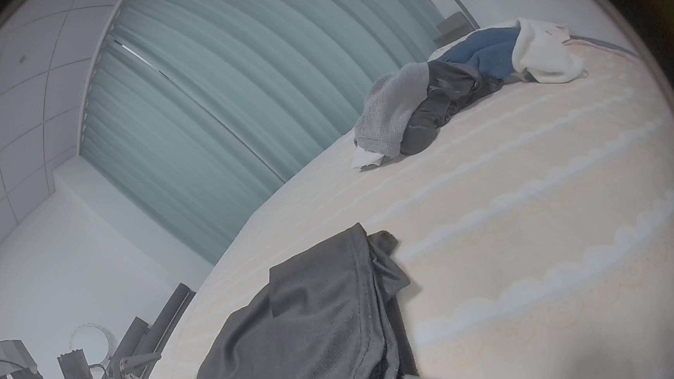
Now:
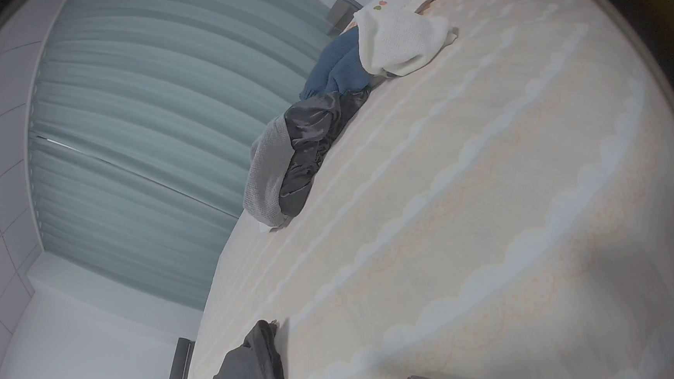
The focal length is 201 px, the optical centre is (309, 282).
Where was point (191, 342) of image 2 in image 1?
[192, 291]
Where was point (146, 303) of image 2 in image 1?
[161, 238]
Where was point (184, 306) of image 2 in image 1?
[196, 254]
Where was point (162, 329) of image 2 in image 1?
[167, 269]
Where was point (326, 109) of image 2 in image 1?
[470, 75]
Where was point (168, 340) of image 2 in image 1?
[169, 282]
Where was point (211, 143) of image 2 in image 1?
[287, 101]
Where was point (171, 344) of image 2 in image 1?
[170, 287]
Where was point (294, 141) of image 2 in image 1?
[430, 87]
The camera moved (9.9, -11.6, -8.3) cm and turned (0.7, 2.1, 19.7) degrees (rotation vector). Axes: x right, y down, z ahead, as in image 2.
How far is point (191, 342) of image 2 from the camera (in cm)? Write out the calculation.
Same point in image 1: (192, 291)
Lens distortion: too large to triangulate
Depth ~ 231.8 cm
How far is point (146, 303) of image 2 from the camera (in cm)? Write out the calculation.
Same point in image 1: (161, 238)
Lens distortion: too large to triangulate
Depth ~ 218.3 cm
